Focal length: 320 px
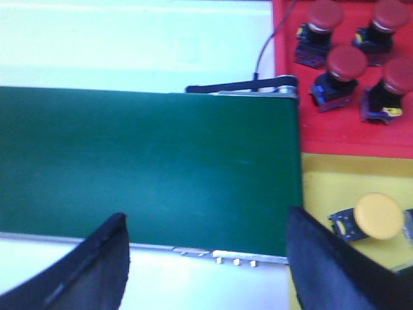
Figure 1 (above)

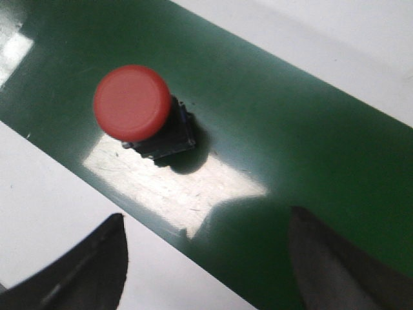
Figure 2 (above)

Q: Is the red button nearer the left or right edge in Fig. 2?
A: left
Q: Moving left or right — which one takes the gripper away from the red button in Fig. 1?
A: left
